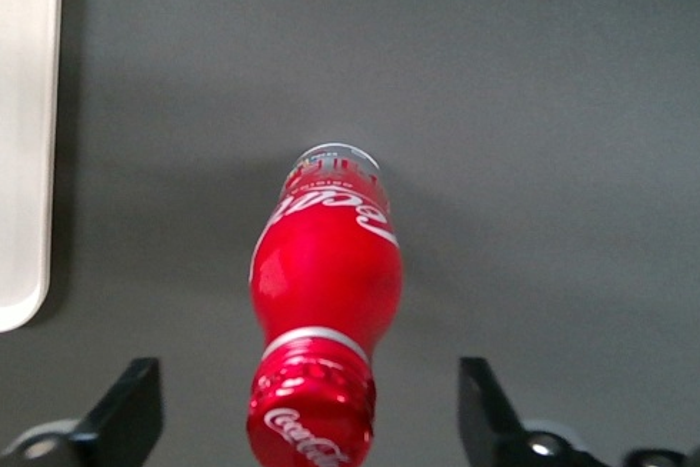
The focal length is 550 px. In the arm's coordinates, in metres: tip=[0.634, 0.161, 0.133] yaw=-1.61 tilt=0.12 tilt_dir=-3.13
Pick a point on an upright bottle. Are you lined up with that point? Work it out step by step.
Upright bottle: pixel (322, 317)
Going straight down, the gripper lands at: (303, 370)
Offset right in the picture ≈ 0.006 m
Offset up in the picture ≈ 0.023 m
Picture right, in the arm's axes = (cos(yaw), sin(yaw)) = (cos(-1.61), sin(-1.61)) = (-0.039, -0.999)
Picture up, in the arm's axes = (-sin(yaw), cos(yaw)) = (0.999, -0.039)
Move = offset right · picture right + offset up · picture up = 0.006 · (-0.039, -0.999) + 0.023 · (0.999, -0.039) = (0.023, -0.007) m
New position = tip + move = (0.634, 0.161) + (0.023, -0.007) = (0.657, 0.154) m
Distance to move = √(0.023² + (-0.007)²) = 0.024 m
Lined up (within 0.02 m)? 0.024 ≥ 0.02, so no
